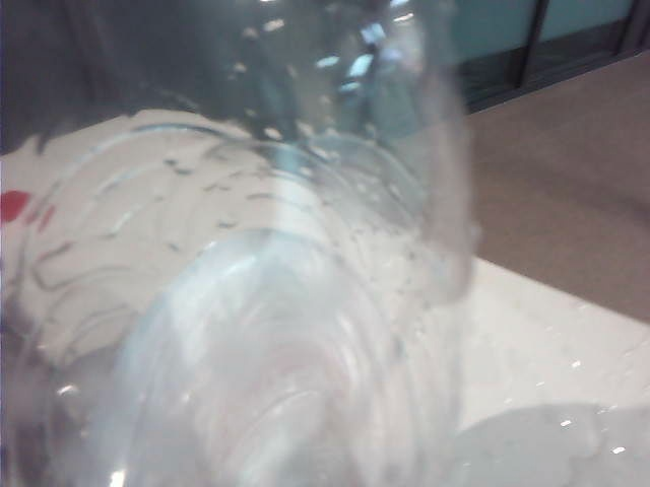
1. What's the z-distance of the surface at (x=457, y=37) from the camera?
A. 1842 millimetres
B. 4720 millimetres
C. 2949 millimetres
A.
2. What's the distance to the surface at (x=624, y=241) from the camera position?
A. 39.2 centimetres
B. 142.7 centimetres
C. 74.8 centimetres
B.
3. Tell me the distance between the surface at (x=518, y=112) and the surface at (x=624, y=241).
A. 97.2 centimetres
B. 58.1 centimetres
A.
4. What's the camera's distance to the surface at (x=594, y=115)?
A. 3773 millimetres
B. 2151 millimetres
B.
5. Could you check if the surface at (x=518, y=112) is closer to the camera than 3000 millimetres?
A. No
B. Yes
B.
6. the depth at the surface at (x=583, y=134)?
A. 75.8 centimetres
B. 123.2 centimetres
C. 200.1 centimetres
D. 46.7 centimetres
C.
